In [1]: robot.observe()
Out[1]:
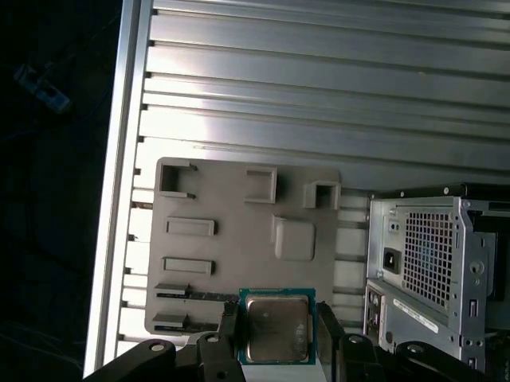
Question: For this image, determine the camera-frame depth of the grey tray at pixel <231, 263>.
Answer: Roughly 37.0 cm

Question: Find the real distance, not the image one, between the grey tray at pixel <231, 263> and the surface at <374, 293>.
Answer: Roughly 16.2 cm

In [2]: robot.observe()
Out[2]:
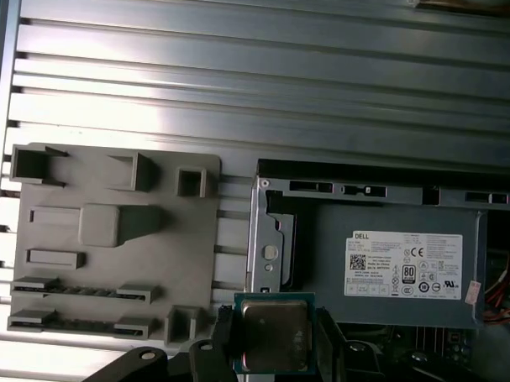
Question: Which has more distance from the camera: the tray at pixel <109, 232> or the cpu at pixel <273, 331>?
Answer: The tray

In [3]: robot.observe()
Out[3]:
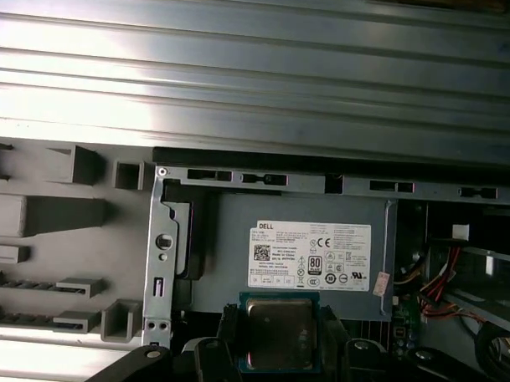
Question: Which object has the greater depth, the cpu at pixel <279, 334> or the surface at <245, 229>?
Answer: The surface at <245, 229>

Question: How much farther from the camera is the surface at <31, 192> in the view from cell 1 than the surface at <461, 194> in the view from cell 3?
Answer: 100.1 cm

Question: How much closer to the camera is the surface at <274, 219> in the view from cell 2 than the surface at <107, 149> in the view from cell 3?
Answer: 16.3 cm

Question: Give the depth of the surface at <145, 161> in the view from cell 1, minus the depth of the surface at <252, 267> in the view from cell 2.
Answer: 17.8 cm

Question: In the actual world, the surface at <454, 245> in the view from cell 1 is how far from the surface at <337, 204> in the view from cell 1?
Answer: Roughly 13.2 cm

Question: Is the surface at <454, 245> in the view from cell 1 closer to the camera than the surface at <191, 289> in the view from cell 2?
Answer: Yes

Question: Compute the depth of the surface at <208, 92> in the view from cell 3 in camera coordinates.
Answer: Roughly 37.4 cm

